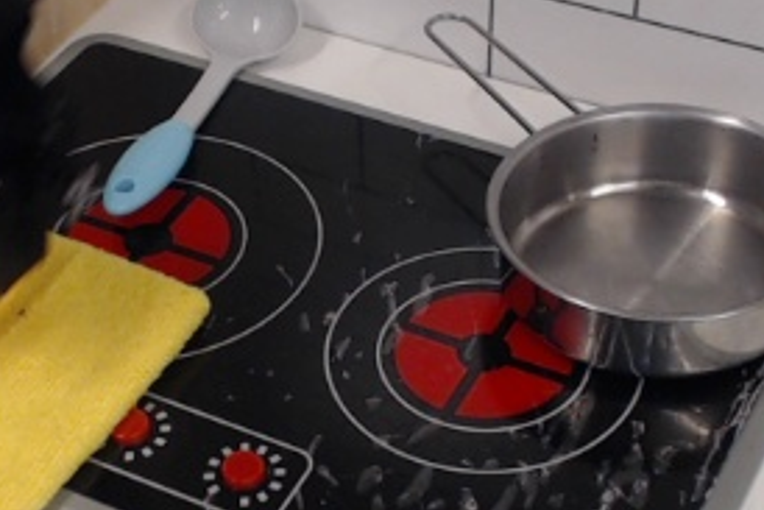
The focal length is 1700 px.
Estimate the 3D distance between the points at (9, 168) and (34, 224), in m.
0.035
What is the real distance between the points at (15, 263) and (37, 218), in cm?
1.4
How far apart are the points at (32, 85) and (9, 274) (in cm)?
6.2
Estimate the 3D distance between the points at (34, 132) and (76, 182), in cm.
2.1
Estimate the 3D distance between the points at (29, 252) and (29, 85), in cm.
6.0
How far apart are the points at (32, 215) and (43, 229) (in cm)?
0.5
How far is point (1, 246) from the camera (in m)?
0.442
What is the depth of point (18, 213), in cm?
44.1
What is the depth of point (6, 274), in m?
0.463
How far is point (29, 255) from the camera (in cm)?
46.9
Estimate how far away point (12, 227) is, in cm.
45.7
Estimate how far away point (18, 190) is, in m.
0.432
